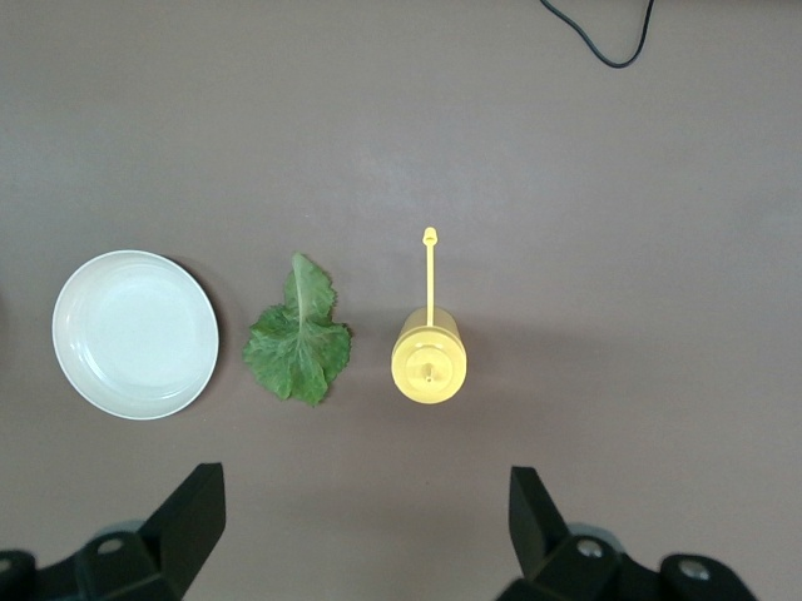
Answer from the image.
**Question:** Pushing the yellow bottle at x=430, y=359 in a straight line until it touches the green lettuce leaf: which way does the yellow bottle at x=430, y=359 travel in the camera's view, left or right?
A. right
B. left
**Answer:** B. left

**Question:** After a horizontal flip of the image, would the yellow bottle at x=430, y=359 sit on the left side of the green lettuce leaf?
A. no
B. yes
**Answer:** B. yes

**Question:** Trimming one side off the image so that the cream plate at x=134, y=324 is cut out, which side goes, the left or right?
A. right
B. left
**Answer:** B. left

